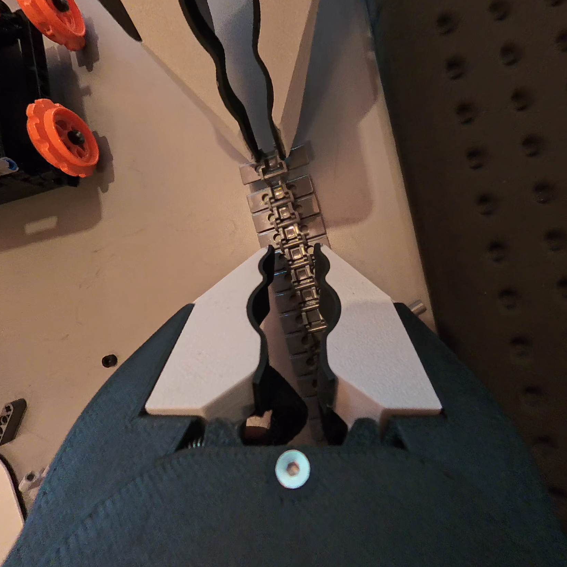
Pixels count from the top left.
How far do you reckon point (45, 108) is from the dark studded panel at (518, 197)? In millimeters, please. 241 mm
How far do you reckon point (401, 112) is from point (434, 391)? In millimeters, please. 136 mm
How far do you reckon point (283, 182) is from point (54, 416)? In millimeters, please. 211 mm
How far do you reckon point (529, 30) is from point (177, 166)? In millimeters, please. 190 mm
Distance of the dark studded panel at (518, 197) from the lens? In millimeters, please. 118 mm
